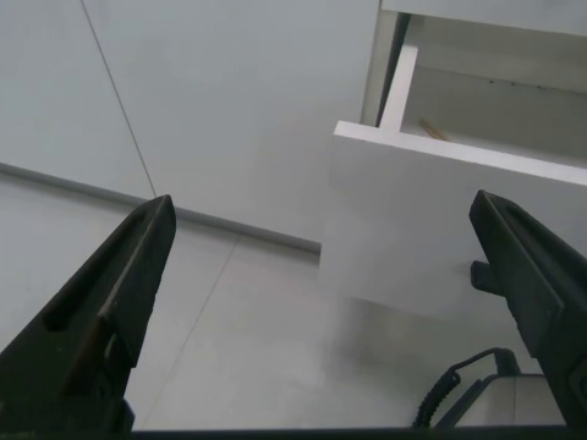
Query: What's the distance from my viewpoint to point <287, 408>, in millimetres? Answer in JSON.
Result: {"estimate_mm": 662}
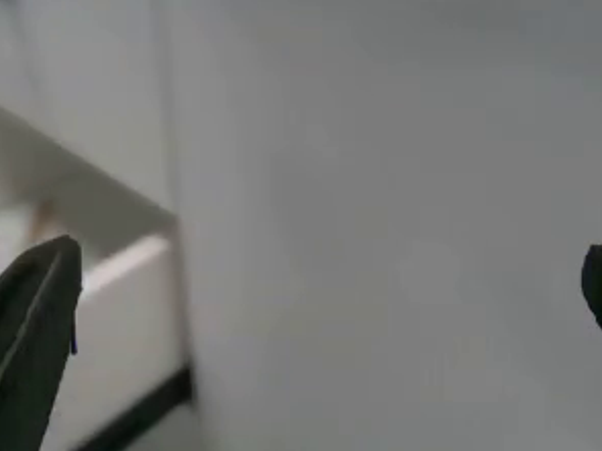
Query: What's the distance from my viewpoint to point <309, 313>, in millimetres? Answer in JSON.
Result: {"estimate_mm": 367}
